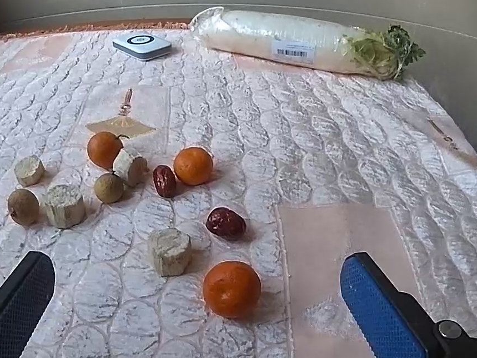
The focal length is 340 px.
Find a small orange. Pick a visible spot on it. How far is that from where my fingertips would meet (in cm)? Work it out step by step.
Where the fingertips would meet: pixel (194, 252), depth ≈ 12.9 cm
Small orange: pixel (231, 287), depth ≈ 18.1 cm
Forward = object depth − fingertip depth = 18.1 − 12.9 = 5.2 cm
Right of the fingertips ≈ 2.1 cm
Down from the fingertips ≈ 3.5 cm
Distance = √(forward² + right² + down²) = √(5.2² + 2.1² + 3.5²) = 6.6 cm
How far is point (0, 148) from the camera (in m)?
0.33
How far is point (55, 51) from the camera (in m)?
0.53
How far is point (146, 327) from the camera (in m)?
0.19
